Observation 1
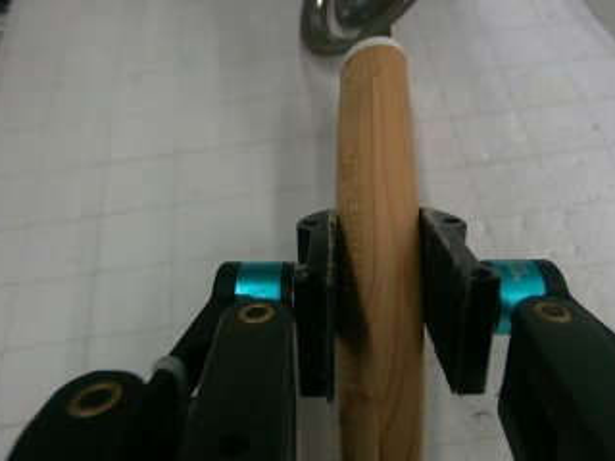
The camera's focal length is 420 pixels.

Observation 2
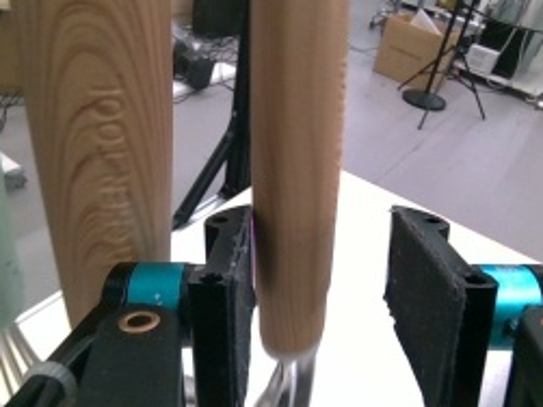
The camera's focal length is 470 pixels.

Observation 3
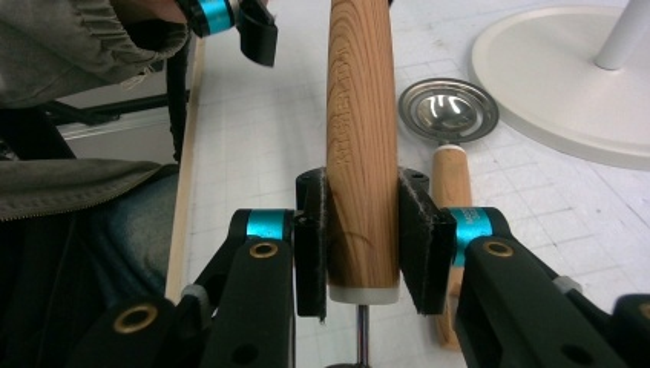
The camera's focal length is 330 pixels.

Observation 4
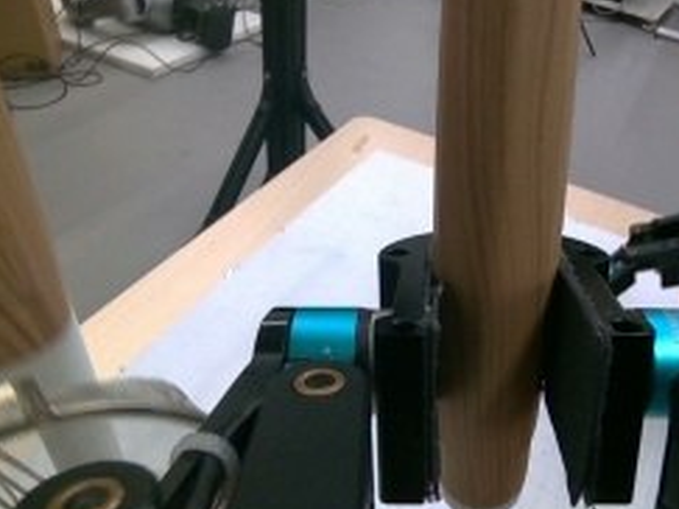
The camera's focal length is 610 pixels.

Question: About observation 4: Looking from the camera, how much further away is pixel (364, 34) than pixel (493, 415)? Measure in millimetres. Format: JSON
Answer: {"answer_mm": 2584}

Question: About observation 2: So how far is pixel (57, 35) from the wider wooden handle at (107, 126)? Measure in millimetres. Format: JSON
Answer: {"answer_mm": 18}

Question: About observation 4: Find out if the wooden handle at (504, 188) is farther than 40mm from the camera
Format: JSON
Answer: {"answer": true}

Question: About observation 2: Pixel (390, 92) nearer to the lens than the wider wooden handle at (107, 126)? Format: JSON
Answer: {"answer": false}

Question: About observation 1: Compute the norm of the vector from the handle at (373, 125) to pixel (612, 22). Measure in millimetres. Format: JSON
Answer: {"answer_mm": 124}

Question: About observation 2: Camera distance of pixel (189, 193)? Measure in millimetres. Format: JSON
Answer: {"answer_mm": 1584}

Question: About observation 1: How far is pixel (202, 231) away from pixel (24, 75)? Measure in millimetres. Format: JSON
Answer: {"answer_mm": 106}

